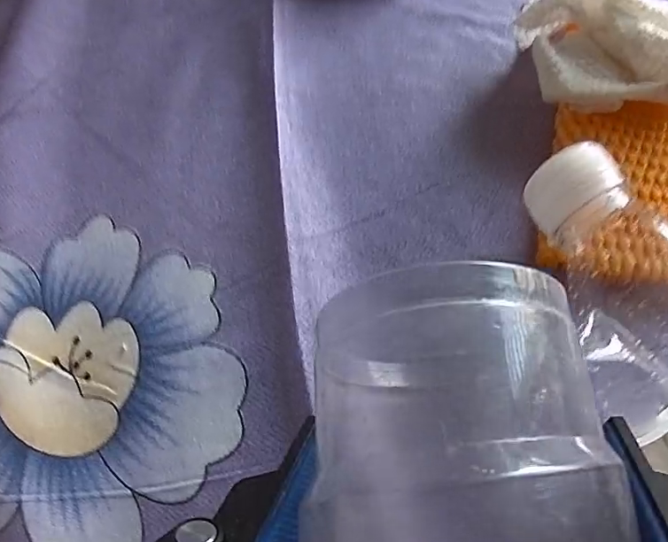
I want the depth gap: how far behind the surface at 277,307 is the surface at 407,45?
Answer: About 2.0 inches.
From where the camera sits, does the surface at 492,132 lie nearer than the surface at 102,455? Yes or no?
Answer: No.
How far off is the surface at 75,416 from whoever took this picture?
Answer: Somewhere near 7.0 inches.
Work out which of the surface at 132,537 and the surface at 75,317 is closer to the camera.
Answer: The surface at 132,537 is closer to the camera.
